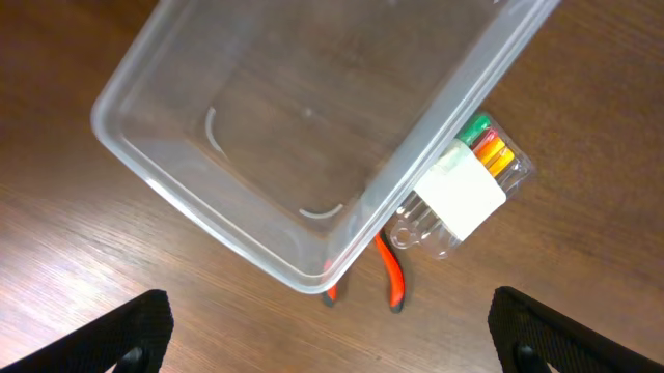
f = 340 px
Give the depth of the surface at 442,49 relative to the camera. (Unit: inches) 11.4 in
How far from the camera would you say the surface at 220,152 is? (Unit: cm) 30.7 cm
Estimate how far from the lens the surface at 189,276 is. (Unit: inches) 12.5 in
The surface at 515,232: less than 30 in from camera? yes
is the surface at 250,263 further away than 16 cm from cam yes
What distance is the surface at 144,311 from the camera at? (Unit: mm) 82 mm
